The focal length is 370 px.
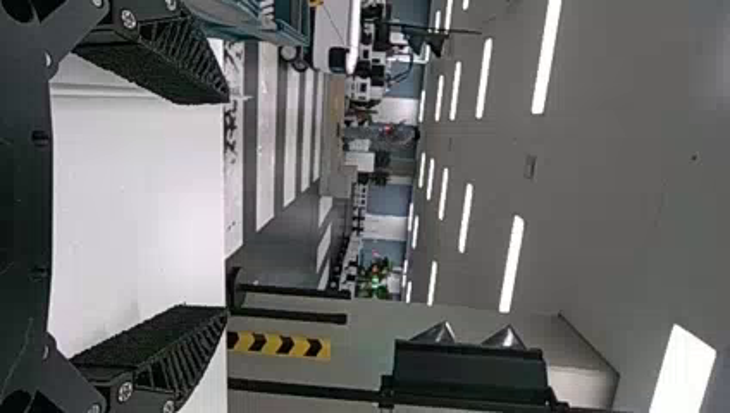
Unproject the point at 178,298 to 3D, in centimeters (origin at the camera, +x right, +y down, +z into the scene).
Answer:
(-26.9, 13.6, 53.5)

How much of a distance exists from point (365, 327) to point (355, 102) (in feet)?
25.188

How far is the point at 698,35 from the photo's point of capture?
2.025 metres

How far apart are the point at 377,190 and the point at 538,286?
760.7 centimetres

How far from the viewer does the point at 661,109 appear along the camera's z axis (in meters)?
2.233

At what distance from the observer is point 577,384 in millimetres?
2428

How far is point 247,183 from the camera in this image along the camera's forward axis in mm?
2923

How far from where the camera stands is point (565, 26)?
354.5 centimetres

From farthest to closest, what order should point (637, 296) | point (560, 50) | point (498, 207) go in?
1. point (498, 207)
2. point (560, 50)
3. point (637, 296)

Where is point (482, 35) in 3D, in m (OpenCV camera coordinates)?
(2.075, -2.991, 6.547)

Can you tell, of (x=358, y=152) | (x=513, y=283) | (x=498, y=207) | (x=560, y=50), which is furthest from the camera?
(x=358, y=152)

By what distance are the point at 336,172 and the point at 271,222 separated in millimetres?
3983

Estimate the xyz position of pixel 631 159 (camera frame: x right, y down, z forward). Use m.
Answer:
(1.775, -0.304, 2.473)

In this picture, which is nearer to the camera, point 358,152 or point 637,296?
point 637,296

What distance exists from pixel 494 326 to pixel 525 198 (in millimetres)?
1784

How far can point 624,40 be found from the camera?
2.654 metres

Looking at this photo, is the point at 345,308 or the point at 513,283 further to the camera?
the point at 513,283

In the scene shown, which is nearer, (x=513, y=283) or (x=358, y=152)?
(x=513, y=283)

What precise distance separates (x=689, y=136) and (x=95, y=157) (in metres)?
2.639

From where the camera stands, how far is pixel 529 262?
12.827 ft

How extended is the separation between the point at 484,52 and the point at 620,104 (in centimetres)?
417.2

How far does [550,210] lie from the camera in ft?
11.677

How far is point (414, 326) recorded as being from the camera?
2850 mm
